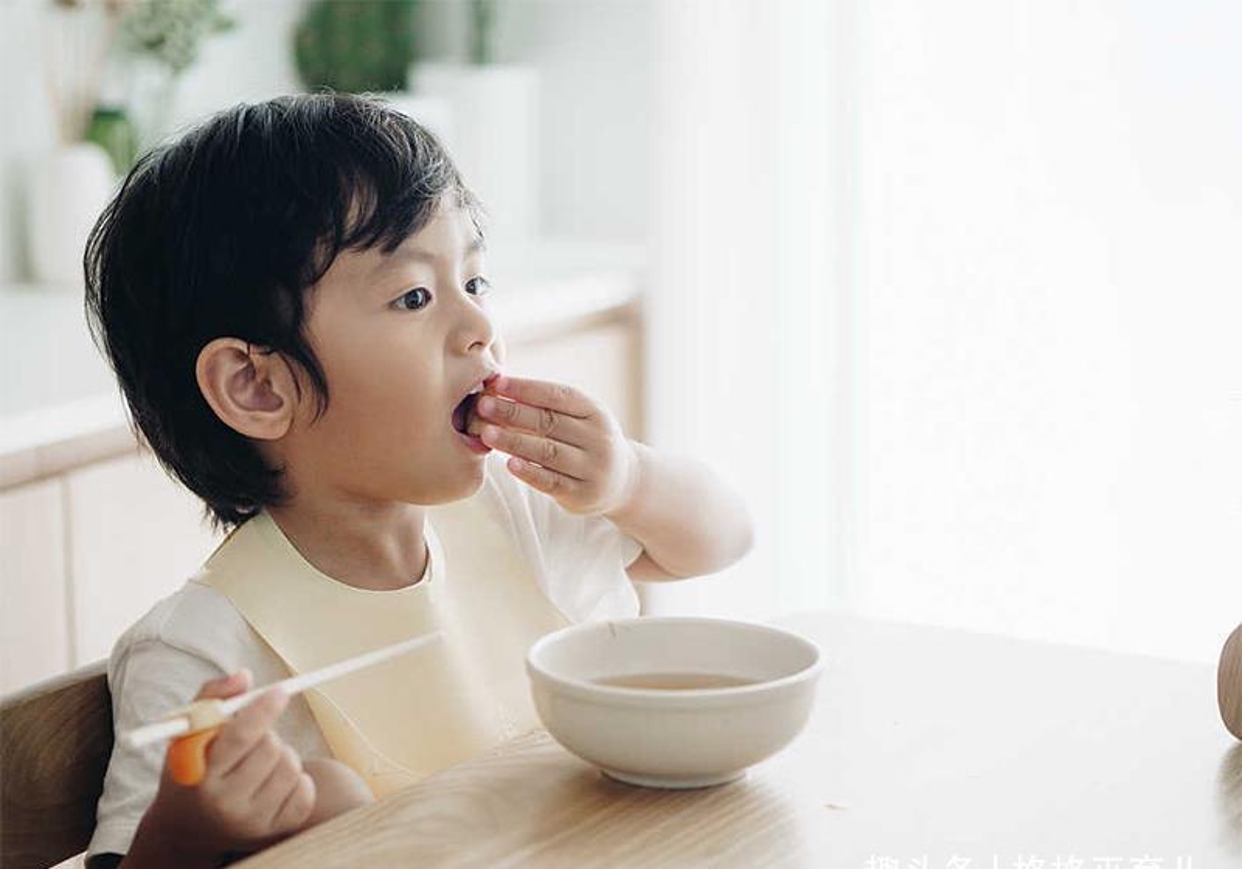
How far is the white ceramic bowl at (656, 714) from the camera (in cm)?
95.8
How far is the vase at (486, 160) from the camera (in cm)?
303.1
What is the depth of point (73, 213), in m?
2.473
